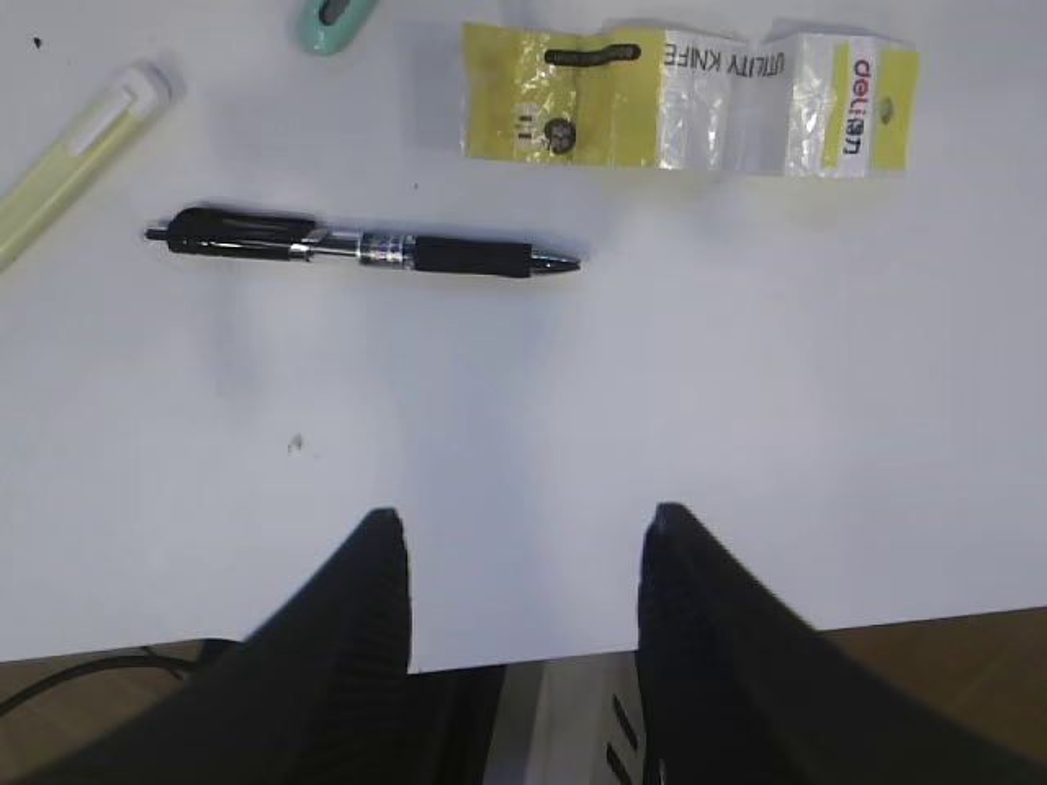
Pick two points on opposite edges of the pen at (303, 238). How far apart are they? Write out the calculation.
Physical size ≈ 14.8 cm
Endpoints: (151, 227), (579, 260)
Size in pixels = sqrt((579 - 151)^2 + (260 - 227)^2) = 429 px
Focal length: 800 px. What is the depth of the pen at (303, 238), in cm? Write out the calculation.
Distance = focal length * physical size / size in pixels = 800 * 14.8 / 429 = 27.6 cm
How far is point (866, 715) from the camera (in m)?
0.068
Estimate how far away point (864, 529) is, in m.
0.273
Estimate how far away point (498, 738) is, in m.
0.619
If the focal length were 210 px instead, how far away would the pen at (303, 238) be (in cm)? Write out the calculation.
Distance = focal length * physical size / size in pixels = 210 * 14.8 / 429 = 7.2 cm
